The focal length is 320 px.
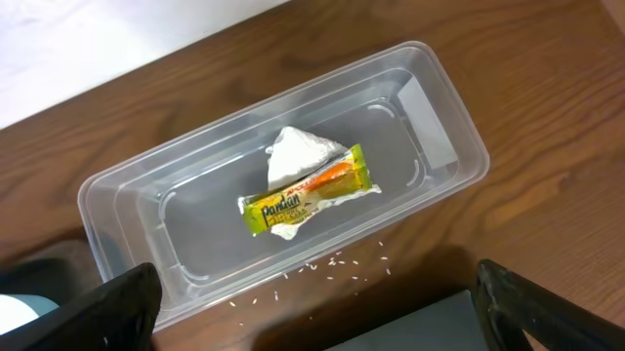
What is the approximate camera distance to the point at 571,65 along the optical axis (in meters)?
0.380

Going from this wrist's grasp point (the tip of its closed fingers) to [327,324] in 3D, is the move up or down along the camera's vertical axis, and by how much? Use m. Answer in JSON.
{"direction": "down", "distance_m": 0.126}

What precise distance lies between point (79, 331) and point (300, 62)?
1.163ft

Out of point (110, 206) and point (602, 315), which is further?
point (602, 315)

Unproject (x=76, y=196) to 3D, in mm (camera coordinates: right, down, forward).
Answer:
(-263, 25, 354)

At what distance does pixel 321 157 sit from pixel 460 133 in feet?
0.482

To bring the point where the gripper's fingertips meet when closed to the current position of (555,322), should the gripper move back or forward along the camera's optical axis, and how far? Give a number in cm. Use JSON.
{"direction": "back", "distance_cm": 3.0}

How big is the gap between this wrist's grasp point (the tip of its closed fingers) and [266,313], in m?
0.273

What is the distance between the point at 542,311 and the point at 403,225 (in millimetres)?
291

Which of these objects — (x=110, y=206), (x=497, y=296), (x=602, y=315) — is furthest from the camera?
(x=602, y=315)

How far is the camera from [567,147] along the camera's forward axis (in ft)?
1.199

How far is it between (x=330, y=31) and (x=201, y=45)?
0.511 ft

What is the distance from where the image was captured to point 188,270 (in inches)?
13.42

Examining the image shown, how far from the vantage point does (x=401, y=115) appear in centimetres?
36.4

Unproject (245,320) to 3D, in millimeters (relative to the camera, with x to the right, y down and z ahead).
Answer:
(-69, 157, 337)

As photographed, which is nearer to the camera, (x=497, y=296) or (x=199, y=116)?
(x=497, y=296)

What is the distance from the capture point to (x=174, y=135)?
36.3cm

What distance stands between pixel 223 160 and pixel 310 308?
0.613 feet

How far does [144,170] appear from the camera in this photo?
0.309 meters

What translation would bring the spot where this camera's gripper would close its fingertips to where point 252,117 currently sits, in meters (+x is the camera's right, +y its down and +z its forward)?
(-0.056, -0.091, 0.216)

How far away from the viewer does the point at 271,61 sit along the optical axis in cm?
37.6

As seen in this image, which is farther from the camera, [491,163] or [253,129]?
[491,163]

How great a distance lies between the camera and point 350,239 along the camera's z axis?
1.139ft

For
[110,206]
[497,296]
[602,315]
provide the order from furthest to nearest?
[602,315], [110,206], [497,296]

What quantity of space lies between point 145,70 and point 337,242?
0.301 meters

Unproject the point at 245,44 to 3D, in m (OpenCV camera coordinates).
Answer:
(-0.077, -0.156, 0.379)

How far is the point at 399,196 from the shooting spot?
35.4 cm
